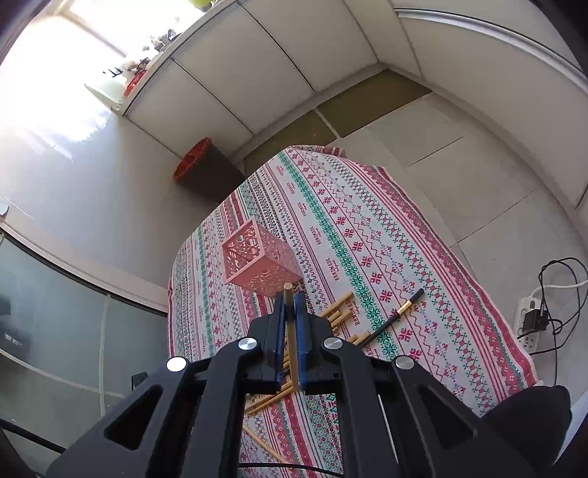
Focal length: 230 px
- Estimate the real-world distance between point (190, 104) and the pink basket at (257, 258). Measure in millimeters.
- Approximately 1060 mm.
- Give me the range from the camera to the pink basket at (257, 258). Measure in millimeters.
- Close to 288 mm.
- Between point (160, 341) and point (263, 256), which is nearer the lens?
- The nearer one is point (263, 256).
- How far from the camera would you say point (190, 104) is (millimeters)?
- Somewhere near 923 mm.
